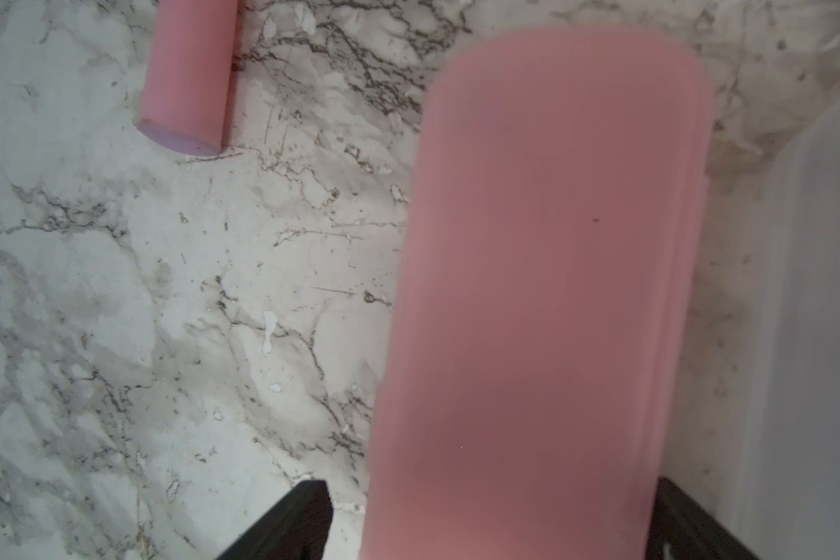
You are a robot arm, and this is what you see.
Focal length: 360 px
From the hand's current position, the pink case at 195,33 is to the left.
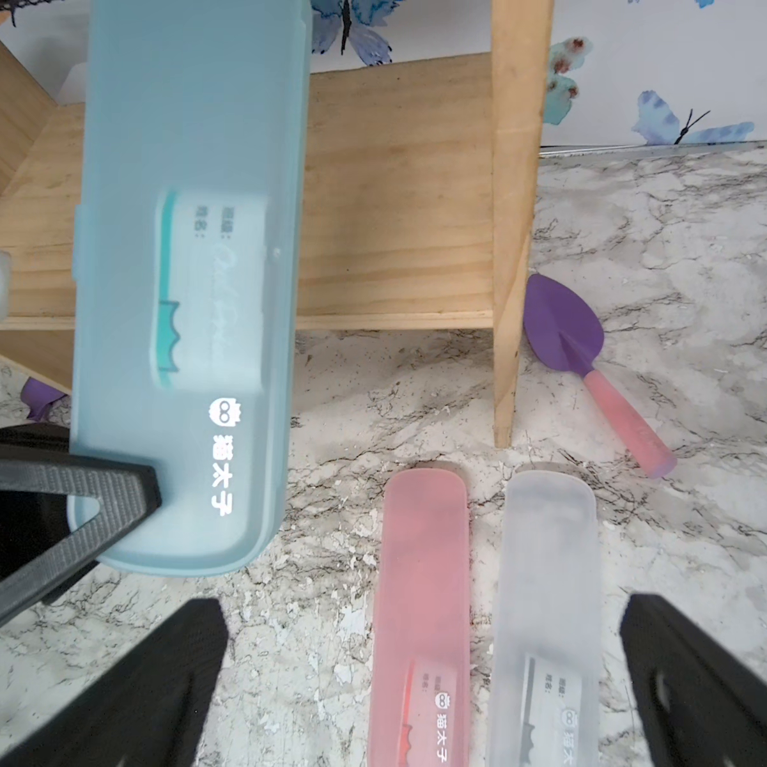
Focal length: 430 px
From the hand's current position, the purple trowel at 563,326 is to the right.
